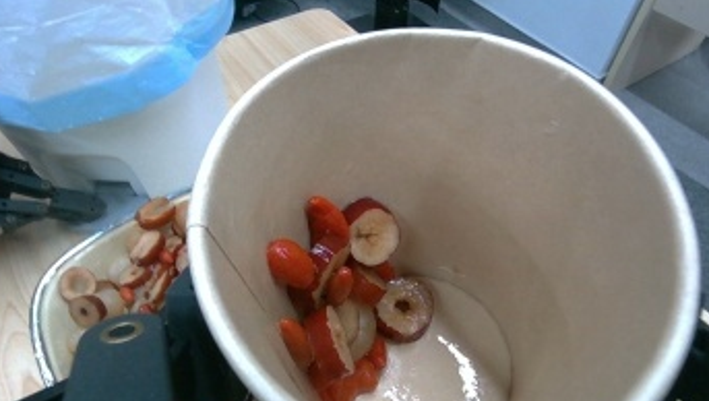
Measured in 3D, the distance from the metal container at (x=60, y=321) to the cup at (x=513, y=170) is 0.233 meters.
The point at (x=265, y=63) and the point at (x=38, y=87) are 0.328 meters apart.
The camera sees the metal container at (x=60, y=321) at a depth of 0.231 meters.
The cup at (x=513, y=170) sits 0.115 meters from the camera.
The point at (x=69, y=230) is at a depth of 0.421 meters.
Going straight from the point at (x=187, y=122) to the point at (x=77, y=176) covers 0.116 meters.
